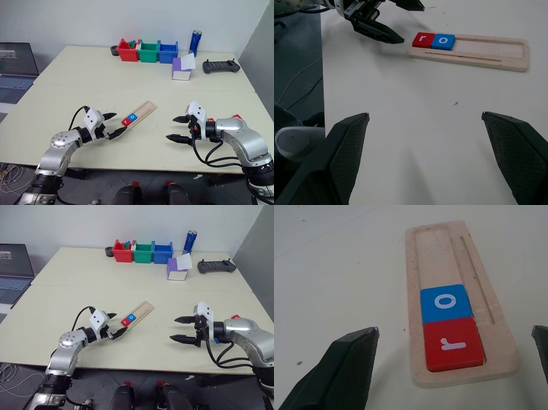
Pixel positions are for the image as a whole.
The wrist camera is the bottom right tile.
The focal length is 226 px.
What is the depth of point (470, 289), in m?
0.17
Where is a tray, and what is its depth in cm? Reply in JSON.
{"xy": [448, 254], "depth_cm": 19.7}
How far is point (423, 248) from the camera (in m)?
0.21
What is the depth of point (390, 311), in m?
0.16
